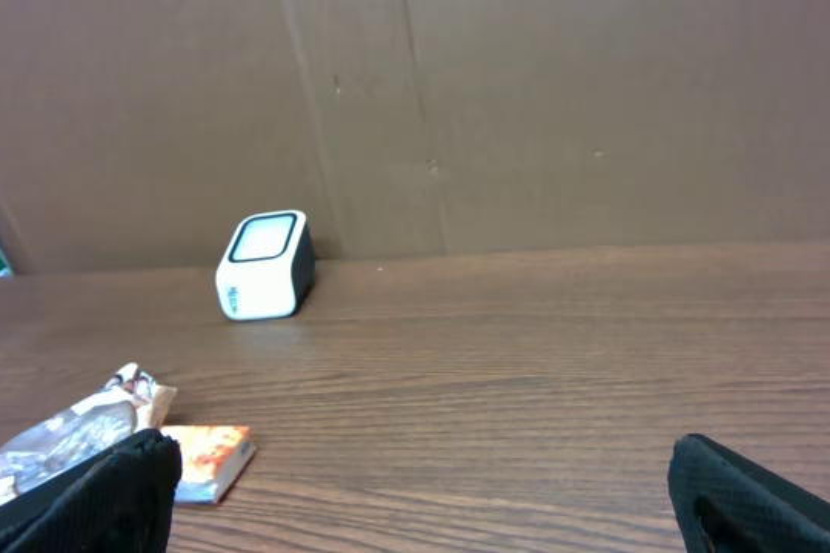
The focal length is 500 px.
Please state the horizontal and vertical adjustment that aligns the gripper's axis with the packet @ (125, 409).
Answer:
The gripper should go 24.6 centimeters left and 18.9 centimeters down.
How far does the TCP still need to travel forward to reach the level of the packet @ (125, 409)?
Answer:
Estimated 23.9 centimeters.
